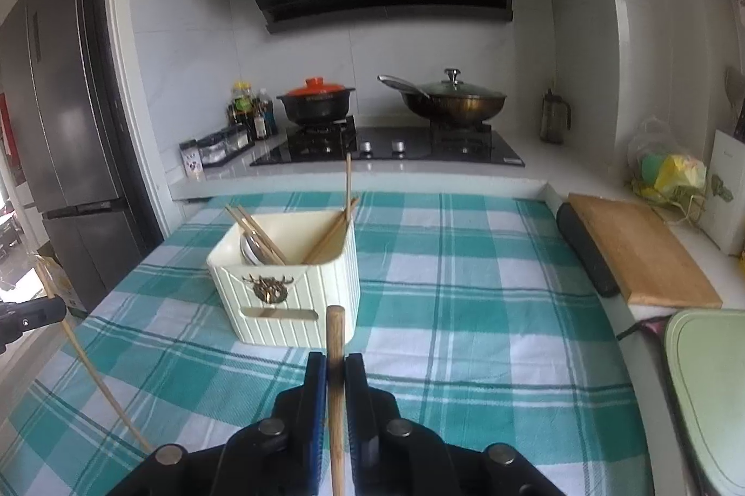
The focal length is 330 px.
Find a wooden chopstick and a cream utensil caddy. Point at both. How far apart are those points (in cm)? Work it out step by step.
Wooden chopstick: at (259, 232), depth ≈ 44.9 cm
Cream utensil caddy: at (274, 305), depth ≈ 37.4 cm
Difference in the image plane ≈ 9.9 cm
Depth difference = 44.9 - 37.4 = 7.5 cm
Straight-line distance = √(difference in the image plane² + depth difference²) = √(9.9² + 7.5²) = 12.4 cm
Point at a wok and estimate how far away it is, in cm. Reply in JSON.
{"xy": [457, 103], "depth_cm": 74.7}
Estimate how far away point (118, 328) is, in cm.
47.9
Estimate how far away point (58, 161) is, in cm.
92.0
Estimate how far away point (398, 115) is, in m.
1.167
